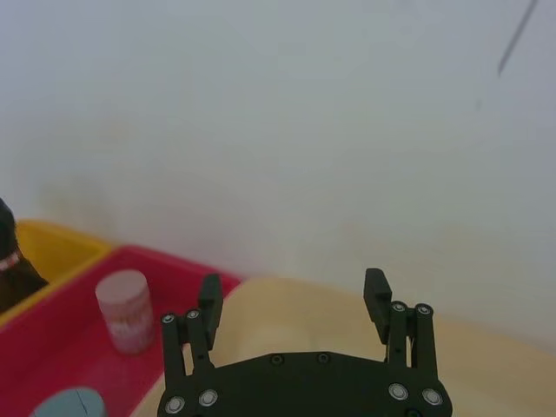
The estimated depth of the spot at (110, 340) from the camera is 38.5 cm.
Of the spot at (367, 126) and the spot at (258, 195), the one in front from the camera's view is the spot at (367, 126).
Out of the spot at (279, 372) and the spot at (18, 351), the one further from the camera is the spot at (18, 351).
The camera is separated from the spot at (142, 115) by 36.4 cm.
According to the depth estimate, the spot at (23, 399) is 32.5 cm from the camera.
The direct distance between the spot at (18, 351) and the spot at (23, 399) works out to 4.5 cm.
